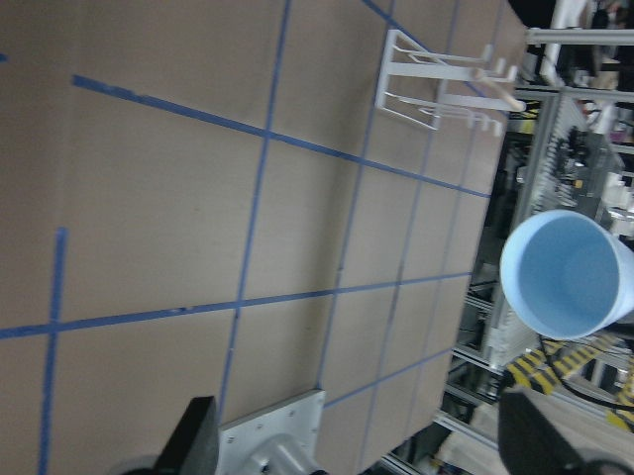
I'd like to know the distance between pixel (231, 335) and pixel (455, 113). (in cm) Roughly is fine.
approx. 58 centimeters
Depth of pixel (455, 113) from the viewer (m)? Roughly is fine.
approx. 0.86 meters
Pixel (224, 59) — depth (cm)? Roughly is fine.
approx. 50 centimeters
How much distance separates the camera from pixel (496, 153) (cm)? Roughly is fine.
approx. 104 centimeters
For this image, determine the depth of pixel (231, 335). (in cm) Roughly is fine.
approx. 60 centimeters
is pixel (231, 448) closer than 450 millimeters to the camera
no
